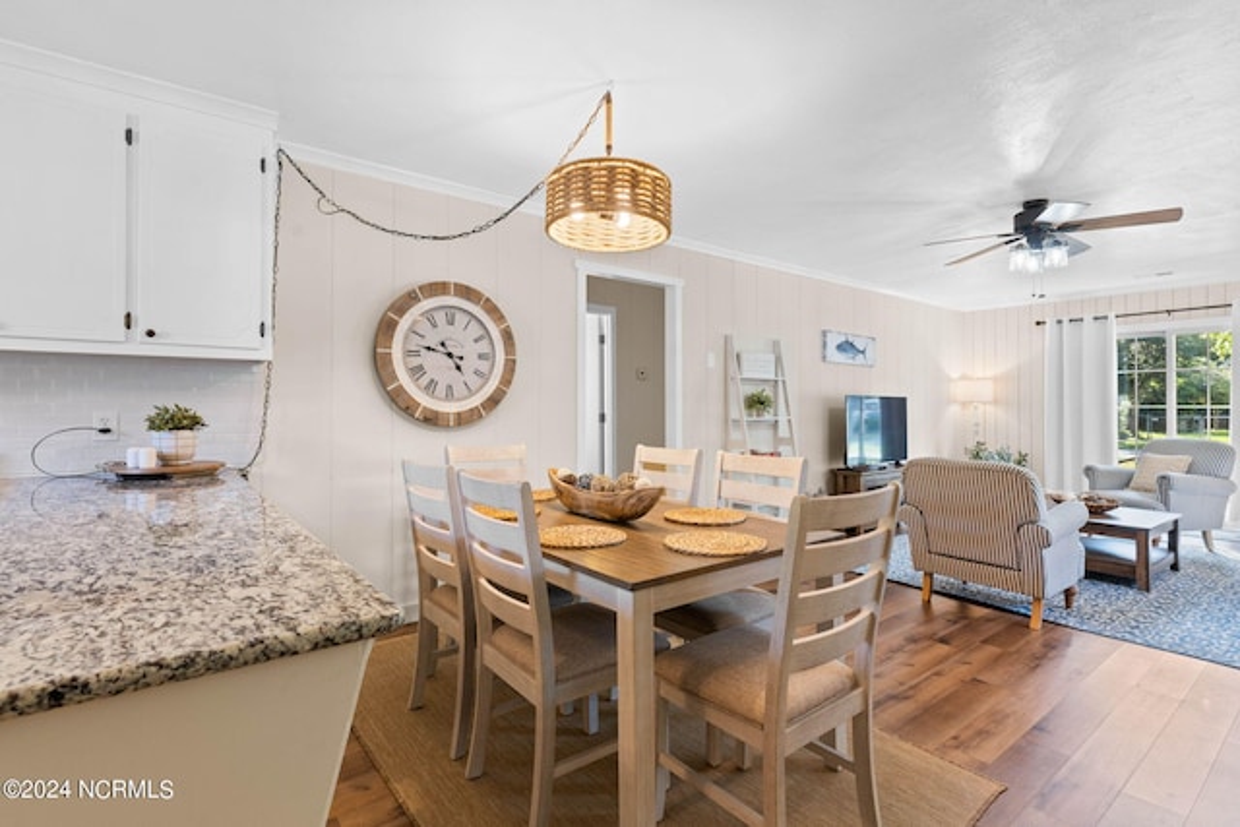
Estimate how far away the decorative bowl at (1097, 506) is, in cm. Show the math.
Opposite edges: (1085, 505), (1118, 502)
True size ~ 22.4 cm
Size in pixels = sqrt((1118 - 1085)**2 + (505 - 502)**2) = 33 px
Focal length ~ 600 px
Depth = focal length * true size / size in pixels = 600 * 22.4 / 33 = 407.3 cm
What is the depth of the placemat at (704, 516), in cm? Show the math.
Opposite edges: (663, 516), (746, 516)
True size ~ 29.4 cm
Size in pixels = 746 - 663 = 83 px
Depth = focal length * true size / size in pixels = 600 * 29.4 / 83 = 212.5 cm
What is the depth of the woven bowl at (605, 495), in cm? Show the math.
Opposite edges: (549, 484), (663, 492)
True size ~ 38.4 cm
Size in pixels = sqrt((663 - 549)**2 + (492 - 484)**2) = 114 px
Depth = focal length * true size / size in pixels = 600 * 38.4 / 114 = 202.1 cm
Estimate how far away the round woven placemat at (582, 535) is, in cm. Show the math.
Opposite edges: (539, 537), (627, 537)
True size ~ 26.5 cm
Size in pixels = 627 - 539 = 88 px
Depth = focal length * true size / size in pixels = 600 * 26.5 / 88 = 180.7 cm
